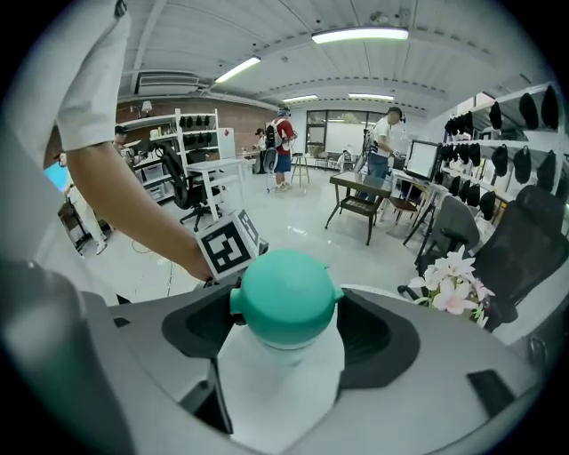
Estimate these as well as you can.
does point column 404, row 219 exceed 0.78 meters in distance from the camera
Yep.
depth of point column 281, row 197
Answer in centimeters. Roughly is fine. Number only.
262
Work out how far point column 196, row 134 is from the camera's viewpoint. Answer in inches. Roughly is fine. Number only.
101
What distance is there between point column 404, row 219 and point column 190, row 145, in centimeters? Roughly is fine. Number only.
472
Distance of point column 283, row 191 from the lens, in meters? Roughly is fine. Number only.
2.93
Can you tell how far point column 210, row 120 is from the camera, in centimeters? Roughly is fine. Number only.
273
